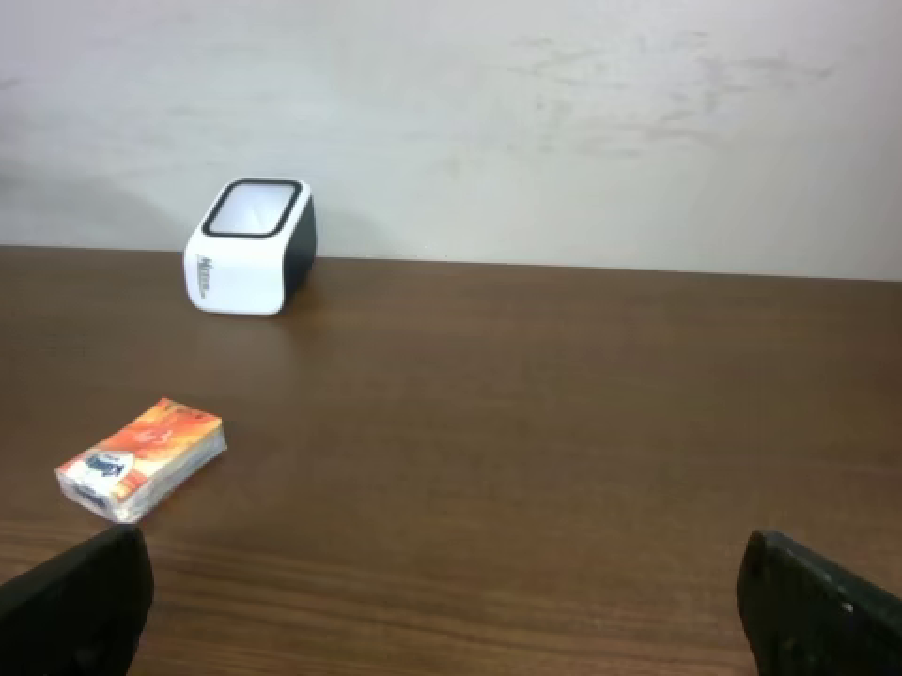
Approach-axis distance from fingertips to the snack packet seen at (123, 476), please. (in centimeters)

18.6cm.

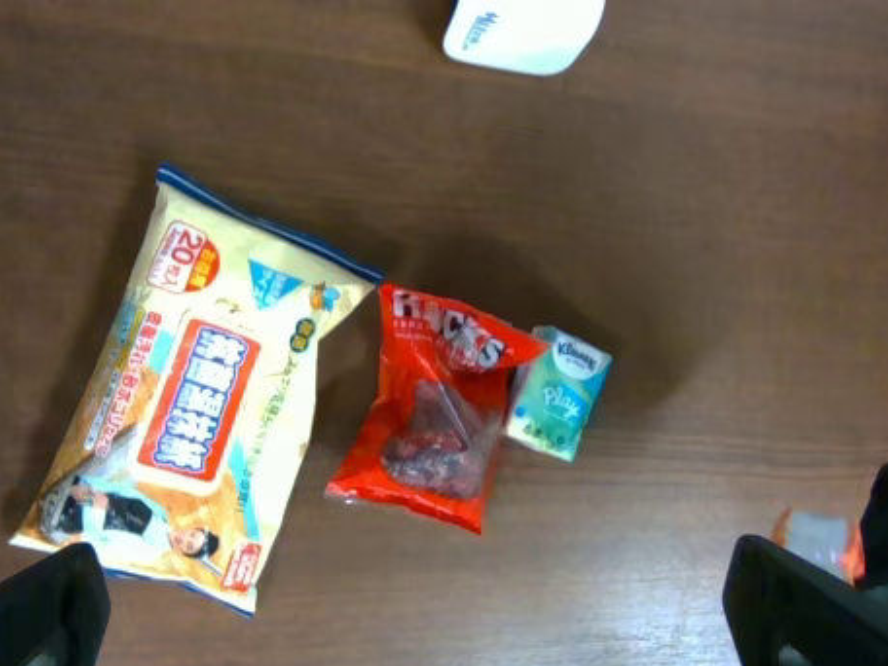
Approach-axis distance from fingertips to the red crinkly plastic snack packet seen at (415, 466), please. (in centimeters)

22.5cm.

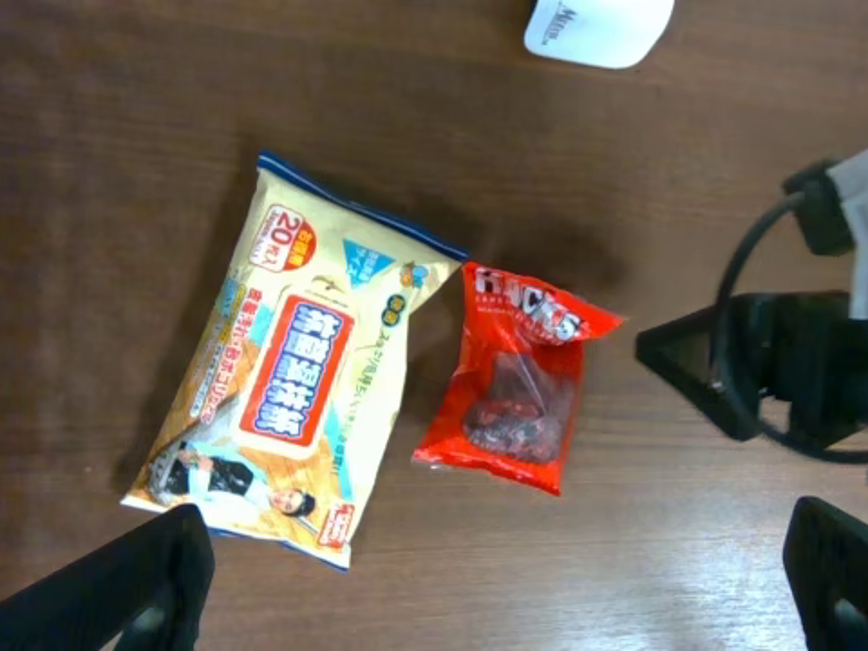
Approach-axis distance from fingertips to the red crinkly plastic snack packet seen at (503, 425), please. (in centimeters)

22.7cm.

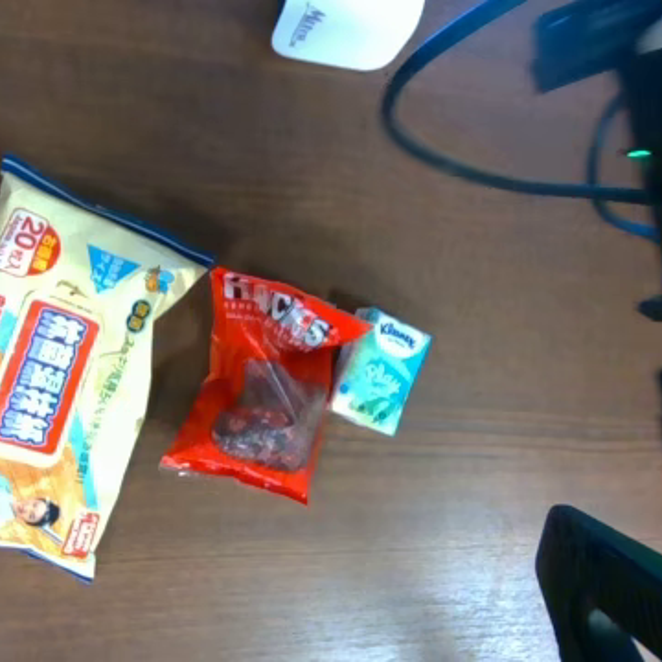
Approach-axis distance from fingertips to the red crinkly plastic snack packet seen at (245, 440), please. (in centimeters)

22.5cm.

